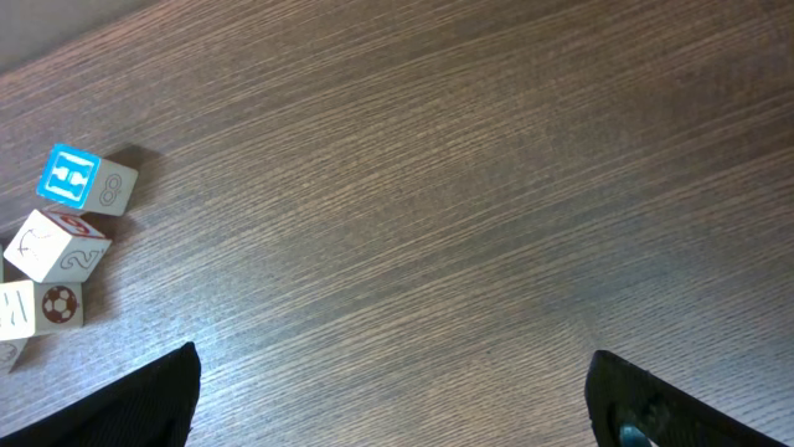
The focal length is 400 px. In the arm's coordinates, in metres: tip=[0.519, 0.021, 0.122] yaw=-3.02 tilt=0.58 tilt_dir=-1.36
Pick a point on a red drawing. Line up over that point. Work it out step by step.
Red drawing: at (58, 304)
Where the gripper would land: (407, 319)
Offset right in the picture ≈ -0.194 m
Offset up in the picture ≈ 0.006 m
Picture right, in the arm's axes = (cos(yaw), sin(yaw)) = (cos(-3.02), sin(-3.02)) = (-0.993, -0.121)
Picture up, in the arm's axes = (-sin(yaw), cos(yaw)) = (0.121, -0.993)
Move = offset right * picture right + offset up * picture up = -0.194 * (-0.993, -0.121) + 0.006 * (0.121, -0.993) = (0.193, 0.018) m
Target = tip + move = (0.519, 0.021) + (0.193, 0.018) = (0.712, 0.039) m
Length of the move = sqrt(0.193^2 + 0.018^2) = 0.194 m
Lined up before moving (within 0.02 m)? 0.194 >= 0.02, so no
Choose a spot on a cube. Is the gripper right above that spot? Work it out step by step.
Cube: at (87, 181)
Where the gripper would land: (407, 319)
Offset right in the picture ≈ -0.172 m
Offset up in the picture ≈ 0.072 m
Picture right, in the arm's axes = (cos(yaw), sin(yaw)) = (cos(-3.02), sin(-3.02)) = (-0.993, -0.121)
Picture up, in the arm's axes = (-sin(yaw), cos(yaw)) = (0.121, -0.993)
Move = offset right * picture right + offset up * picture up = -0.172 * (-0.993, -0.121) + 0.072 * (0.121, -0.993) = (0.180, -0.051) m
Target = tip + move = (0.519, 0.021) + (0.180, -0.051) = (0.699, -0.030) m
Length of the move = sqrt(0.180^2 + (-0.051)^2) = 0.187 m
Lined up (within 0.02 m)? 0.187 >= 0.02, so no
